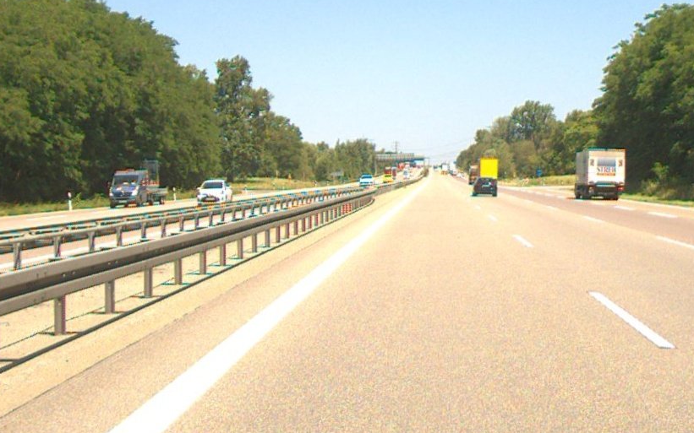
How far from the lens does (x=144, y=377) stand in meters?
10.5

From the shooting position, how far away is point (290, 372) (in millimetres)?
10725

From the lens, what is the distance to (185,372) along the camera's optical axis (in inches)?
425

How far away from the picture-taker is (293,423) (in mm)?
8647

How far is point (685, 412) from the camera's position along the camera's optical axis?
8854 mm

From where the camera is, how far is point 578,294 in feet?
57.5

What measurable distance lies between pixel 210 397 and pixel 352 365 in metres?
1.84

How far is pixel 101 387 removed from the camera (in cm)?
1006

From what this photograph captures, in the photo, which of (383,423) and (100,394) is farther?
(100,394)

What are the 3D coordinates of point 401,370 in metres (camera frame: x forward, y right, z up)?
(10.86, 0.44, -1.17)

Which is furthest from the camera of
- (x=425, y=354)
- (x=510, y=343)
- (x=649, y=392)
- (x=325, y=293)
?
(x=325, y=293)

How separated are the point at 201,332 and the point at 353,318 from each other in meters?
1.86

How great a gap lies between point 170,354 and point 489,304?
18.3ft

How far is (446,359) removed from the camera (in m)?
11.5

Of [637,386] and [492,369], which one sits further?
[492,369]

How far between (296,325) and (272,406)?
16.3 ft

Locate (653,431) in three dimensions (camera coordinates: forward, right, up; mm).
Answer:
(8326, 1882, -1266)

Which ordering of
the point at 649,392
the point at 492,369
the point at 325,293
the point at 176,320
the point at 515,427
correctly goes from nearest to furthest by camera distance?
the point at 515,427
the point at 649,392
the point at 492,369
the point at 176,320
the point at 325,293

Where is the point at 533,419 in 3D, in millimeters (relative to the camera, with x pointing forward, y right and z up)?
(8642, 1188, -1233)

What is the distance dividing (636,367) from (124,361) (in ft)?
13.7

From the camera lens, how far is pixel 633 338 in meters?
12.9

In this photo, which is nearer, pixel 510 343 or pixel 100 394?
pixel 100 394

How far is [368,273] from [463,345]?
898 cm
